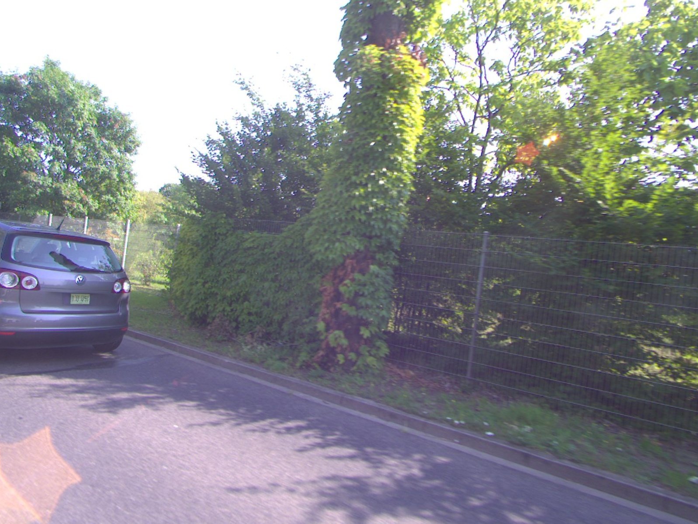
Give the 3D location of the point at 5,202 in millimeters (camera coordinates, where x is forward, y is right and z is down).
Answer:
(20124, -16145, -2681)

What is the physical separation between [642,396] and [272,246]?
17.9ft

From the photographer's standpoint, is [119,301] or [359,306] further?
[359,306]

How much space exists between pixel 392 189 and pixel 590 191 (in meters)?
2.33

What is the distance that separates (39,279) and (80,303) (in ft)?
1.48

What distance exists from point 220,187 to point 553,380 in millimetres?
6856

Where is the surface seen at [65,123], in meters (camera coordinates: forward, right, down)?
(19.24, -12.68, -5.93)

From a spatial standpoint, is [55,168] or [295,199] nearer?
[295,199]

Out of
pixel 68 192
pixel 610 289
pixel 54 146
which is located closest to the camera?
pixel 610 289

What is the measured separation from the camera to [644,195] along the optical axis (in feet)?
18.2

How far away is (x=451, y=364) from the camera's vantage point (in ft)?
22.7

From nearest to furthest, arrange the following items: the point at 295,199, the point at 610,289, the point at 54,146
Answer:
the point at 610,289 → the point at 295,199 → the point at 54,146

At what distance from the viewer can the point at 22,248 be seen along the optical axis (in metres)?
4.46

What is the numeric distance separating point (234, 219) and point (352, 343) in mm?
3767

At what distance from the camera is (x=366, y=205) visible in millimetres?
5509

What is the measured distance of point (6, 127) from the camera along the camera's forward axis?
56.0 ft

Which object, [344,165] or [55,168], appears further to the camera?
[55,168]

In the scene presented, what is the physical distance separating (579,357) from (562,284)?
1052 mm

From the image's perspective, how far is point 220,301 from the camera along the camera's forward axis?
7771 millimetres

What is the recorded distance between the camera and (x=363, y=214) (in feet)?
18.0

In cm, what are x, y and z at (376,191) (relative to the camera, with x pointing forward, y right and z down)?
(554, 35, -86)

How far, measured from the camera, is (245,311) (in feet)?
24.5

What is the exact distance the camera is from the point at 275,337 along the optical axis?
7059 millimetres
